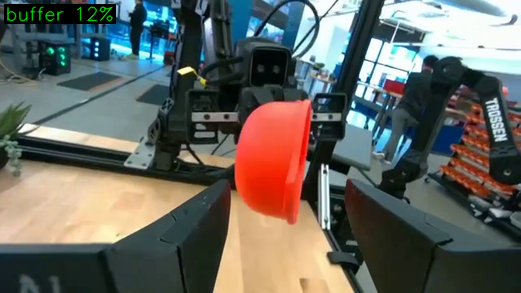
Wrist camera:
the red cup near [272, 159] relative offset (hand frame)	left by 1cm / up by 1cm / forward by 1cm
